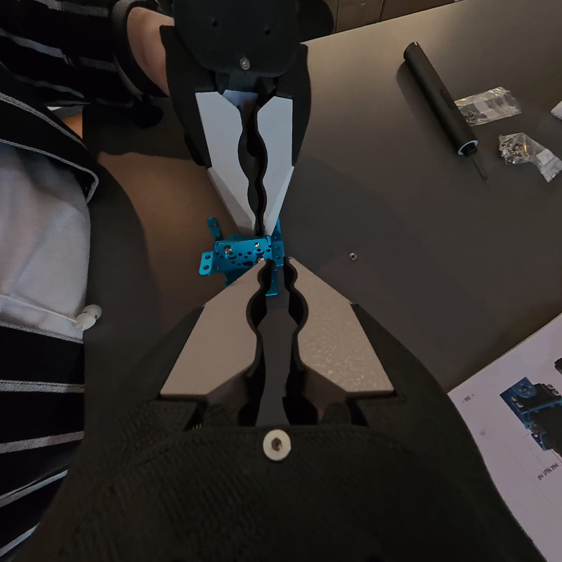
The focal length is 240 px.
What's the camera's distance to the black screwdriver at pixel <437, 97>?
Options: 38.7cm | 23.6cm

23.6cm

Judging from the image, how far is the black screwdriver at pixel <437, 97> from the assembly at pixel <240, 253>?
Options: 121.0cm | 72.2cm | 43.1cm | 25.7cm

25.7cm

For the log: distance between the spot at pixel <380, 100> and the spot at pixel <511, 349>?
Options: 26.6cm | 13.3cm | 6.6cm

26.6cm

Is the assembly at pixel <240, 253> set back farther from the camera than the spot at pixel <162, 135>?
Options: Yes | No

No

